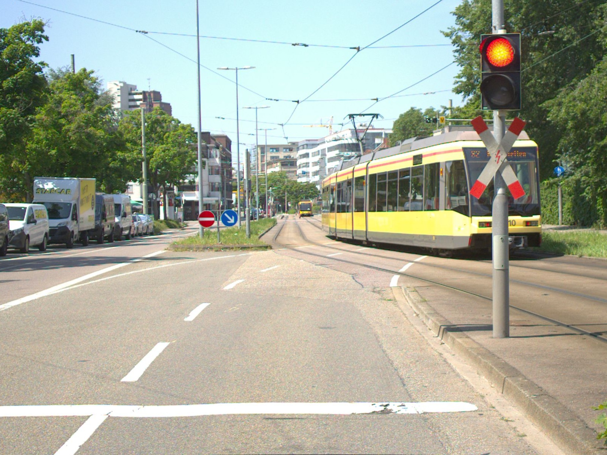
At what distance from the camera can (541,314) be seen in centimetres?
1620

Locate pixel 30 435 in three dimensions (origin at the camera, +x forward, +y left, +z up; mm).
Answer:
(8541, 1789, -1357)

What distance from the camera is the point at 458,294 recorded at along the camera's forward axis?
20.1m

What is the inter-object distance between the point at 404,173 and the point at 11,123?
793 inches

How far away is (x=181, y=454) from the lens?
794 centimetres

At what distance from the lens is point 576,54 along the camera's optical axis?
184 feet

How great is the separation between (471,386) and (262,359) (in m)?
2.60

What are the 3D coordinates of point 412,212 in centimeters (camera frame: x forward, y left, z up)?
(3894, -325, 44)

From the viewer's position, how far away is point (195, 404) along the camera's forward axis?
9.99 m

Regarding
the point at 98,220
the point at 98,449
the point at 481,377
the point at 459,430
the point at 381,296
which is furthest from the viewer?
the point at 98,220

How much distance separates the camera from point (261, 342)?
14.1m

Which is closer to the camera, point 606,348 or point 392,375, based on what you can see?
point 392,375

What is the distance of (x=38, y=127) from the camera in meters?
54.2

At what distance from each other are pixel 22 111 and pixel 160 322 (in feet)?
124

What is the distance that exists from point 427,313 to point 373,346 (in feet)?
12.0

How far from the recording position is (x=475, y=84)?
60.1 metres

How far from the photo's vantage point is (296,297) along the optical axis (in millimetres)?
20762

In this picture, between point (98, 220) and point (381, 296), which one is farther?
point (98, 220)

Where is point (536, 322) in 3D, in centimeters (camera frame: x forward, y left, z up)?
(1494, -268, -109)

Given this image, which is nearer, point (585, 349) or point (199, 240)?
point (585, 349)

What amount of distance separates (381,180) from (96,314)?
27.1 m

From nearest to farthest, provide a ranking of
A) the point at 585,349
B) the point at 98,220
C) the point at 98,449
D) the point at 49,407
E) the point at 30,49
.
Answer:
1. the point at 98,449
2. the point at 49,407
3. the point at 585,349
4. the point at 30,49
5. the point at 98,220

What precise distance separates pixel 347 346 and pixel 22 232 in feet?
121
